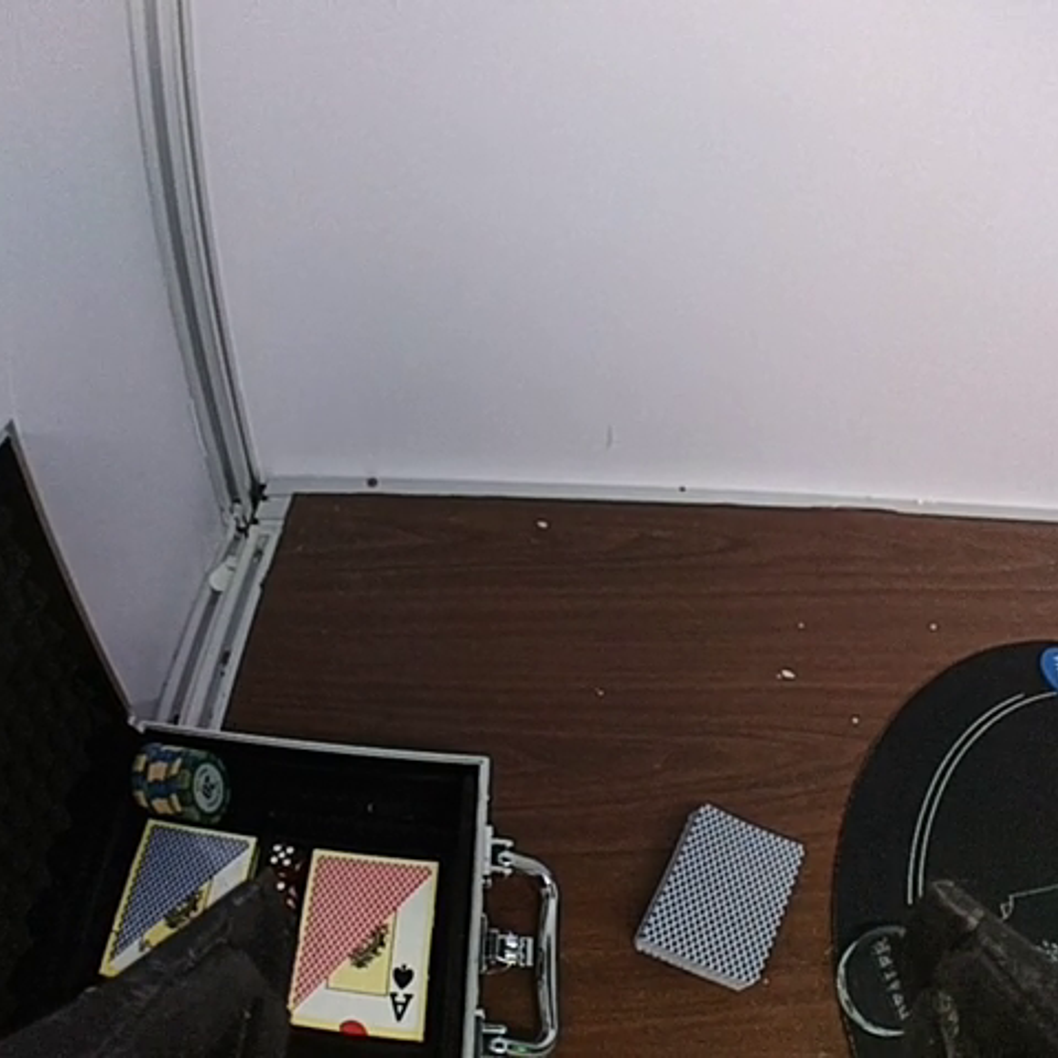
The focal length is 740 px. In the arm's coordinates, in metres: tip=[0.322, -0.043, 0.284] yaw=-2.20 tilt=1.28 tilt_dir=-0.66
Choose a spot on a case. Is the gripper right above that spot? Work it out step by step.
Case: at (3, 825)
Spot straight below the gripper: below the picture
Offset right in the picture: about -0.245 m
Offset up in the picture: about 0.064 m
Picture right, in the arm's axes = (cos(yaw), sin(yaw)) = (cos(-2.20), sin(-2.20)) = (-0.589, -0.808)
Picture up, in the arm's axes = (-sin(yaw), cos(yaw)) = (0.808, -0.589)
Move = offset right * picture right + offset up * picture up = -0.245 * (-0.589, -0.808) + 0.064 * (0.808, -0.589) = (0.196, 0.160) m
Goal = tip + move = (0.322, -0.043) + (0.196, 0.160) = (0.518, 0.117) m
Length of the move = sqrt(0.196^2 + 0.160^2) = 0.253 m
Lined up (within 0.02 m)? 0.253 >= 0.02, so no
